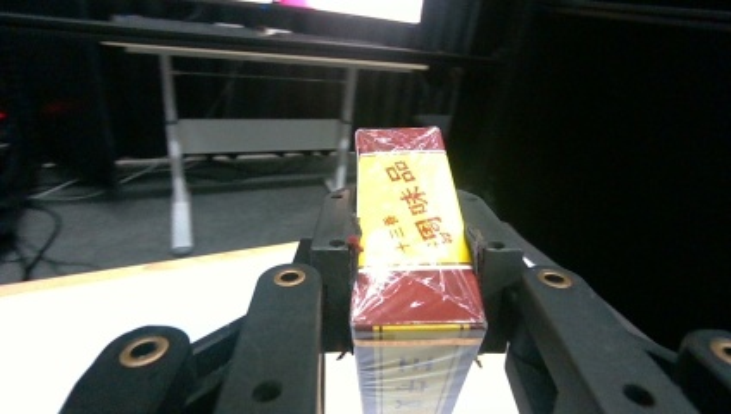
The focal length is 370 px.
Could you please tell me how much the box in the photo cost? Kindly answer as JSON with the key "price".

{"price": "cannot tell from the photo"}

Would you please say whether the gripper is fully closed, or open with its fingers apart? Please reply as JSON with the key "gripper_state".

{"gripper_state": "open, with its fingers apart around an object"}

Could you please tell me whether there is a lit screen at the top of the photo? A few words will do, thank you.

Yes, partly in view.

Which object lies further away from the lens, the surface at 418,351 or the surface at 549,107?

the surface at 549,107

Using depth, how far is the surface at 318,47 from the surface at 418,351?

4 ft

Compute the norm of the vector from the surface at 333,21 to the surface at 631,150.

4 ft

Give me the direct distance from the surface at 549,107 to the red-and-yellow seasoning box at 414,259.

5 ft

